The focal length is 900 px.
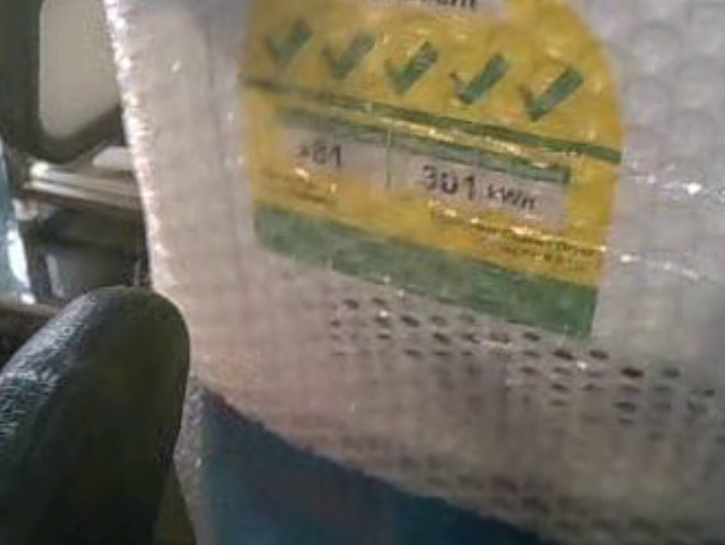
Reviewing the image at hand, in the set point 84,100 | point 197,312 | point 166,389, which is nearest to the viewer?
point 166,389

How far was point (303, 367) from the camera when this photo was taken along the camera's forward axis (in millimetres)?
238

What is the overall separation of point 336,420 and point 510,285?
0.078m

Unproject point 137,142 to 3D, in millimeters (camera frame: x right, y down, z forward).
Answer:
(-55, -32, 223)

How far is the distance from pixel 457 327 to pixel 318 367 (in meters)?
0.046

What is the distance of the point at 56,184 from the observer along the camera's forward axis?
49.1cm

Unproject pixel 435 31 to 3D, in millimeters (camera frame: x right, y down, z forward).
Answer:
(14, -44, 164)

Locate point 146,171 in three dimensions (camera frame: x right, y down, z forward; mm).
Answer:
(-53, -25, 227)

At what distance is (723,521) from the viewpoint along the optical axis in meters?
0.210

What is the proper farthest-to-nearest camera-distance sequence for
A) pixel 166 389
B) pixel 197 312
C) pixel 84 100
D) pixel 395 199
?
pixel 84 100, pixel 197 312, pixel 395 199, pixel 166 389

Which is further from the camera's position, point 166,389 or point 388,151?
point 388,151

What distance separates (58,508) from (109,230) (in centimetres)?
43.2

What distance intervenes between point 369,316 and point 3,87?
0.756 ft

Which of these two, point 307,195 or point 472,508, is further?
point 472,508

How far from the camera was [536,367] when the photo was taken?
0.202 metres

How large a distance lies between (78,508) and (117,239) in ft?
1.404

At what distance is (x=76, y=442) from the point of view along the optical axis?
71 mm

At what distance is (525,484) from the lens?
0.761 ft

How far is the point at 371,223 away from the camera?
198 millimetres

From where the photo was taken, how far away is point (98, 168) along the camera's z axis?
1.628 feet

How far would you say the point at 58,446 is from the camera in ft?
0.229

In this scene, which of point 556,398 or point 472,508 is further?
point 472,508

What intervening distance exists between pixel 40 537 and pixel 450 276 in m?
0.139
